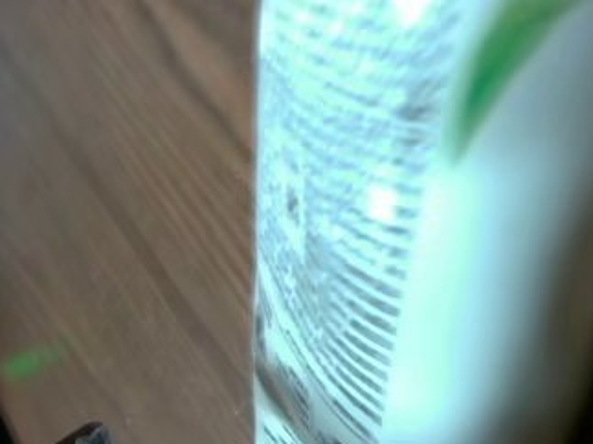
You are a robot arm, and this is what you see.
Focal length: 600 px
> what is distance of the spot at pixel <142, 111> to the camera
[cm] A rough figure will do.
Roughly 18 cm
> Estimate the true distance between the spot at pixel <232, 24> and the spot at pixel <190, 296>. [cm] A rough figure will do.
Roughly 8 cm
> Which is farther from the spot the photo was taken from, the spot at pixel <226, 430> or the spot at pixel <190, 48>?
The spot at pixel <226, 430>
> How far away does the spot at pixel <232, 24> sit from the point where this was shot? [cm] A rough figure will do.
Roughly 14 cm
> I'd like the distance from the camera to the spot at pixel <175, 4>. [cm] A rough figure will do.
Roughly 15 cm
